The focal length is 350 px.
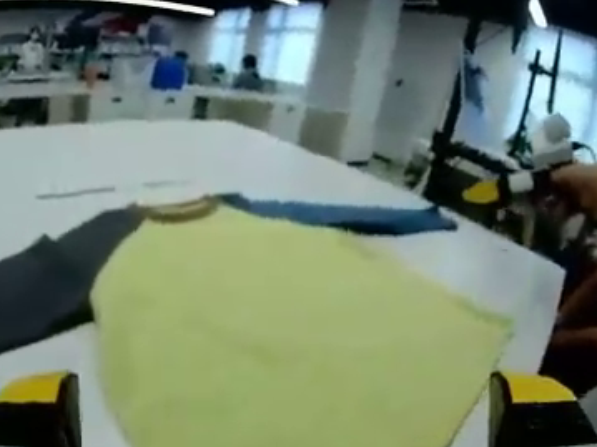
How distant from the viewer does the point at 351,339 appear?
28.8cm

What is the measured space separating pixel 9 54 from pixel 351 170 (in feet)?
18.794

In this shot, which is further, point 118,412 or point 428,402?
point 428,402

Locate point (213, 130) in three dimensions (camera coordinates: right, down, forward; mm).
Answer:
(-262, -291, 1052)

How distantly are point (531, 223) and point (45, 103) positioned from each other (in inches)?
208.89

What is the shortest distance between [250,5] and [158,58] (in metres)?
4.012

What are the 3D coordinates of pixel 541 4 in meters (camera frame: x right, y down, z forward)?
(2.901, -2.589, 2.811)

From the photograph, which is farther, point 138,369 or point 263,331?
point 263,331

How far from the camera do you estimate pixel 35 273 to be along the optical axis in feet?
0.874

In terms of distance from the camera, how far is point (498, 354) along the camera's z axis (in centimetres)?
29.3

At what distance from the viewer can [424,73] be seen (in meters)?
4.372

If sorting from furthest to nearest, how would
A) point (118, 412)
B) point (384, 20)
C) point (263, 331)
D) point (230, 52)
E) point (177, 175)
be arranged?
1. point (230, 52)
2. point (384, 20)
3. point (177, 175)
4. point (263, 331)
5. point (118, 412)

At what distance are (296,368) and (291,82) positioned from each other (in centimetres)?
521.3

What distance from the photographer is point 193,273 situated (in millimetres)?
333

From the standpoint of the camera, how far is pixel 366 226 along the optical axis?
0.526 meters

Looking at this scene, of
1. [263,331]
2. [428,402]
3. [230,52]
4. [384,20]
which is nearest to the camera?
[428,402]

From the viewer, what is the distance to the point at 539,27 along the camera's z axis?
3158 millimetres

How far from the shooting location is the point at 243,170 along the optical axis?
2.293 ft

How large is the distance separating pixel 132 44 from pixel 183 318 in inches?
241.36

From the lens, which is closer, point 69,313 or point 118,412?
point 118,412

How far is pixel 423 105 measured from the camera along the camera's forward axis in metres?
4.452

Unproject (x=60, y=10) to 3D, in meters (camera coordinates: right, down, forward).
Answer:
(-3.871, -3.565, 4.047)

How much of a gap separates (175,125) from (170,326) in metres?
0.911
